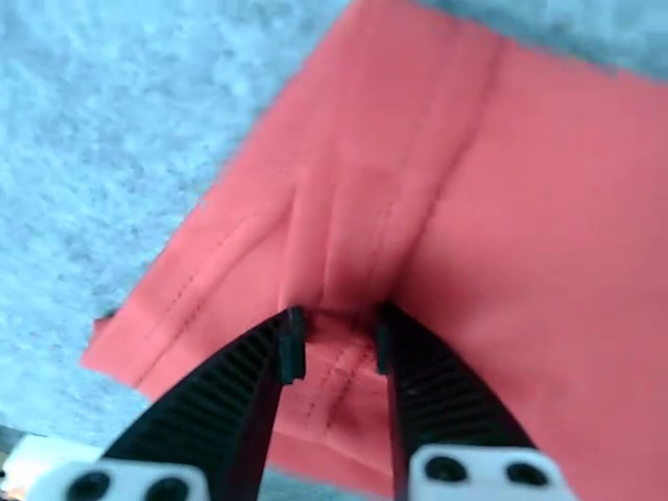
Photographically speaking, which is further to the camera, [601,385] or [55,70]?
[601,385]

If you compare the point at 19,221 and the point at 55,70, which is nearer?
the point at 55,70

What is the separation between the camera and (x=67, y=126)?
0.101 m

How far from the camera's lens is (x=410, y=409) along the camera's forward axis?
0.290 feet

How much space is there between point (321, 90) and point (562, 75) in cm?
4.1

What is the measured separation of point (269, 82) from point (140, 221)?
0.168 feet

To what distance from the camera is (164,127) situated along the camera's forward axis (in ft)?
0.321

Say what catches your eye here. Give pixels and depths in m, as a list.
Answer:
- red shirt (501, 210): 0.099 m

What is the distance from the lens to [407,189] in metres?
0.098

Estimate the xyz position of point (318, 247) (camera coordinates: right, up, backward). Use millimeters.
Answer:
(-1, -1, -112)

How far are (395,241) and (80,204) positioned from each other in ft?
0.250

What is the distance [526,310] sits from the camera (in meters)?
0.114

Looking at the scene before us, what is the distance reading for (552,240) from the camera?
3.98 inches

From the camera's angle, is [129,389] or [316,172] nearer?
[316,172]

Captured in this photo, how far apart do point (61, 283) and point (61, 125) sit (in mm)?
56

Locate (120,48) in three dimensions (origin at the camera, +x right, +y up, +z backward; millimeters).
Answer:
(-37, 36, -88)

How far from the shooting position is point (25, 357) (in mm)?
172

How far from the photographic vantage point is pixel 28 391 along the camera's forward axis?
0.620ft
